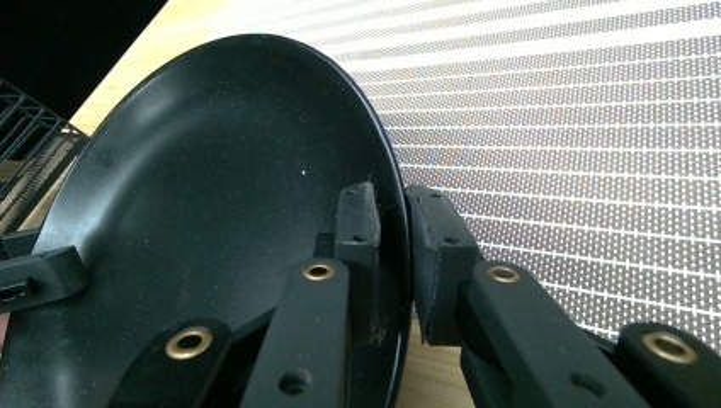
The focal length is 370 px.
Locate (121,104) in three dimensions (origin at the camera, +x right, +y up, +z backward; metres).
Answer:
(-0.131, 0.054, -0.201)

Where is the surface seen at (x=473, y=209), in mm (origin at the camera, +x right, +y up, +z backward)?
(52, -3, -168)

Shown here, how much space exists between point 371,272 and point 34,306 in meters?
0.200

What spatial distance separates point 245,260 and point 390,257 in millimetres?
90

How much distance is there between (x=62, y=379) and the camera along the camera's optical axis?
0.551 feet

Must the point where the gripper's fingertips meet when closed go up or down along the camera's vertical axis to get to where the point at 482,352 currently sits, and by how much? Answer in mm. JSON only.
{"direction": "down", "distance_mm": 21}

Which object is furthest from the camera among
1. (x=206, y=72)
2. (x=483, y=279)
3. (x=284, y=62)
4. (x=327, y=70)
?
(x=206, y=72)

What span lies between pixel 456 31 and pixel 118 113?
20.6 centimetres

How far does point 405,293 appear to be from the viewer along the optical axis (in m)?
0.089

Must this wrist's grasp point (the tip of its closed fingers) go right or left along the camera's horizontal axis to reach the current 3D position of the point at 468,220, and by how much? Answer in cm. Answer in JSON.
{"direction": "right", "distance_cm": 4.0}

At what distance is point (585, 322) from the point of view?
128 mm

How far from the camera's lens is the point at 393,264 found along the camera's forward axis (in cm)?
9.6

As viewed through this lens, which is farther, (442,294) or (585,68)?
(585,68)

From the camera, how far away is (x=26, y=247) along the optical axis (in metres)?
0.200

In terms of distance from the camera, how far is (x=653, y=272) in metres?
0.127

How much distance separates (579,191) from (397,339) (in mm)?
110

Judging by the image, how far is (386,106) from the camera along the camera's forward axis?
227 mm

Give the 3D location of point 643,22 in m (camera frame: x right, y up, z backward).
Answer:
(0.139, 0.089, -0.180)

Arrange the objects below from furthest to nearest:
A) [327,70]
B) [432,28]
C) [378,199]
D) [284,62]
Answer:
[432,28] → [284,62] → [327,70] → [378,199]

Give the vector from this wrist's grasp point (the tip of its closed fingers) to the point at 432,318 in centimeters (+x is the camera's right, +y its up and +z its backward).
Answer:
(0.7, -1.8, 3.4)

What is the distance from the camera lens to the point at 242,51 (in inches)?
6.91

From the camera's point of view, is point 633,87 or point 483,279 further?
point 633,87

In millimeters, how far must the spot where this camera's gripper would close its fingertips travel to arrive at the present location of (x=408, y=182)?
82

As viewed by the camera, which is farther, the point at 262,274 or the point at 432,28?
the point at 432,28

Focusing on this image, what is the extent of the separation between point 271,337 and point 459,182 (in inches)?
5.50

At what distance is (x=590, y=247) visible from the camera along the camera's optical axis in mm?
140

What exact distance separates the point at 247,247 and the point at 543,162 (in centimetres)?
13.8
